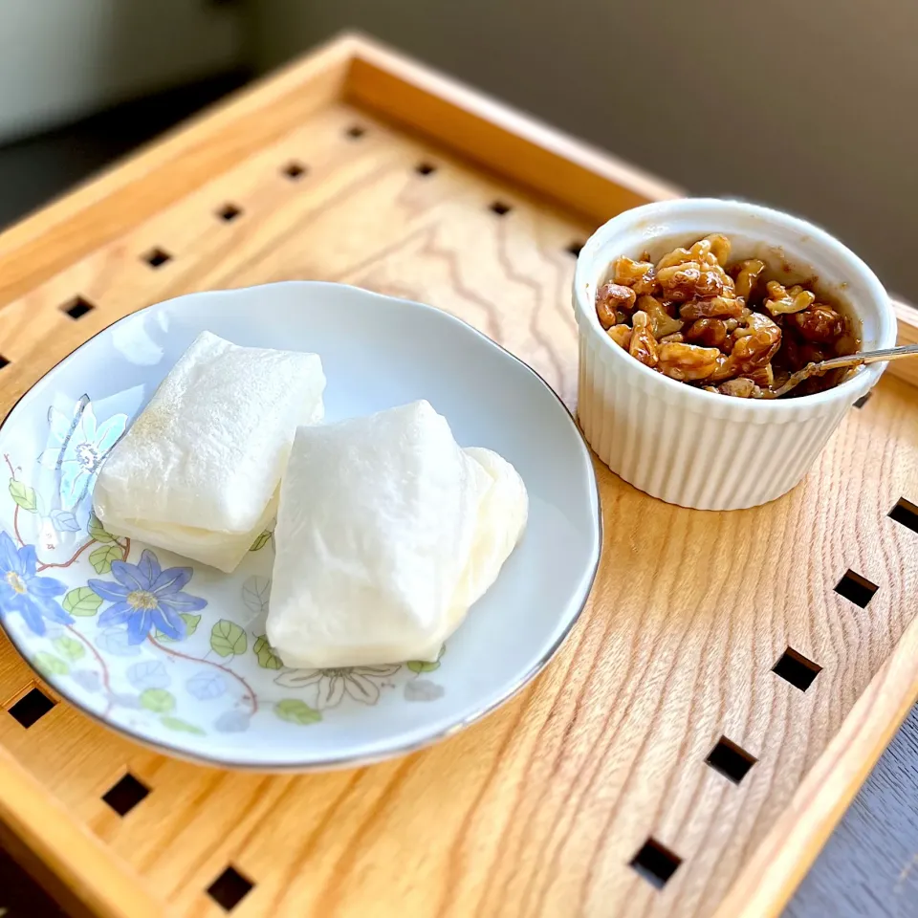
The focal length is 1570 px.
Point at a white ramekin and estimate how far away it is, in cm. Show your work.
Pixel: (700, 420)
Endpoints: (663, 497), (775, 210)
Apparent size = √((775 − 663)² + (497 − 210)²) = 308 px
Real size ≈ 8.6 cm
Depth = focal length × real size ÷ apparent size = 1570 × 8.6 ÷ 308 = 43.8 cm
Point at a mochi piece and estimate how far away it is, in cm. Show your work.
Pixel: (385, 539)
Endpoints: (286, 664), (460, 448)
Apparent size = √((460 − 286)² + (664 − 448)²) = 277 px
Real size ≈ 7.0 cm
Depth = focal length × real size ÷ apparent size = 1570 × 7.0 ÷ 277 = 39.7 cm
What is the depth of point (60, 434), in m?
0.44
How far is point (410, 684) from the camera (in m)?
0.40
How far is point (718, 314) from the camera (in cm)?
43.4
